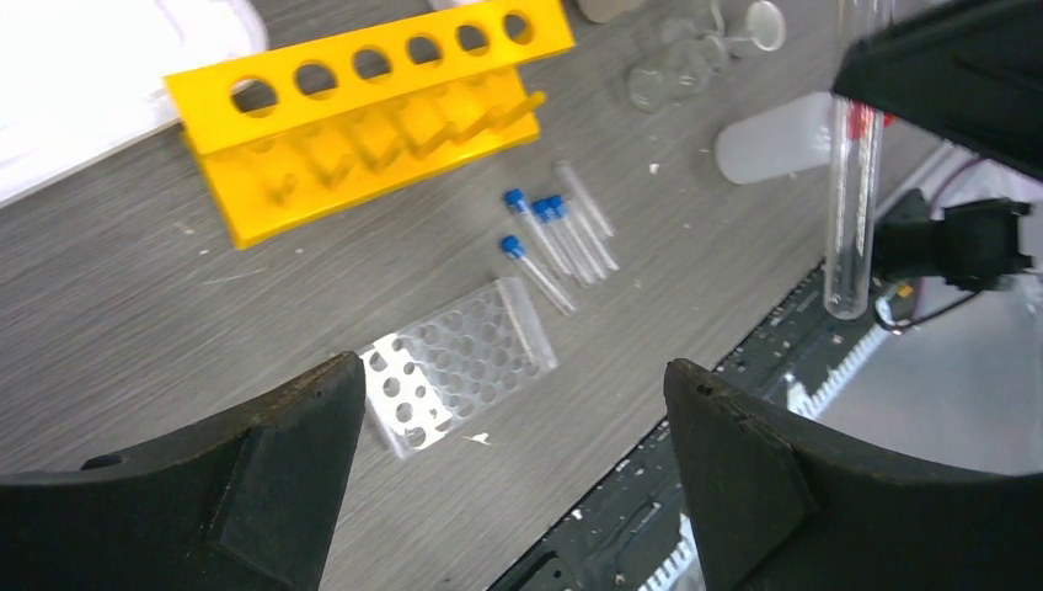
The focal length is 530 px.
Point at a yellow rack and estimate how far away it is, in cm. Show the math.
Location: (301, 156)
Edge pixels: (200, 164), (568, 28)
Size in pixels = sqrt((568 - 200)^2 + (164 - 28)^2) = 392 px
True size ≈ 24.2 cm
Distance from the camera = focal length * true size / size in pixels = 530 * 24.2 / 392 = 32.7 cm
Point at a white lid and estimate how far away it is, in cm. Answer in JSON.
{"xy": [92, 52], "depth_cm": 30.4}
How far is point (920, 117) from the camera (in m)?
0.184
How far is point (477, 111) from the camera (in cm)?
39.4
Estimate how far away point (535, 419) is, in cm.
42.8
